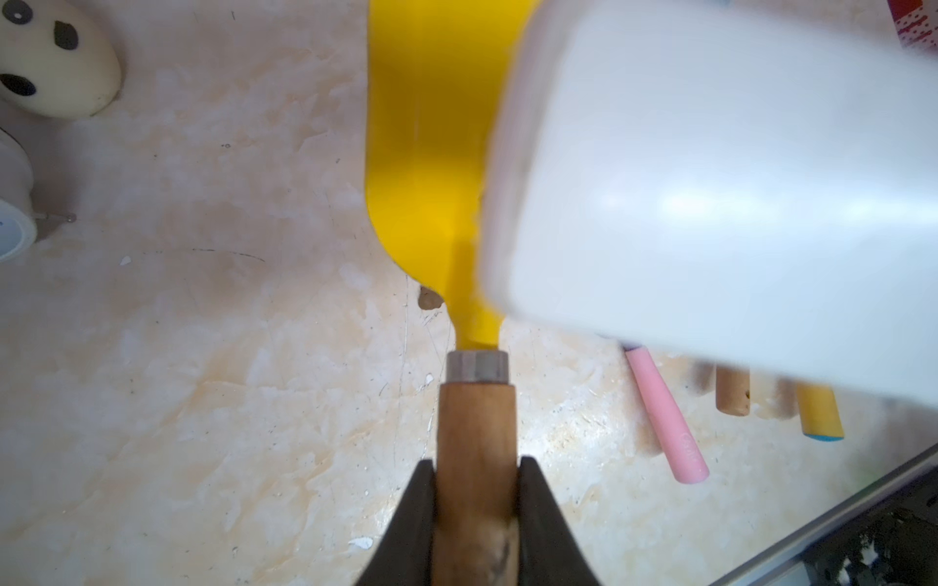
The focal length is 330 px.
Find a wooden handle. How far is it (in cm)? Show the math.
Position in the image: (477, 436)
Opposite edges: (436, 484), (516, 484)
Size in the image = 516 - 436 = 80 px
Real size ≈ 2.0 cm
Distance from the camera = focal length · real size / size in the image = 330 · 2.0 / 80 = 8.2 cm
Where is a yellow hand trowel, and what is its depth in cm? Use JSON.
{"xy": [441, 45], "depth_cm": 9.6}
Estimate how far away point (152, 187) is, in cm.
23.2
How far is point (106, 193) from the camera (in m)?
0.226
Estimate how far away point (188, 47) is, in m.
0.242
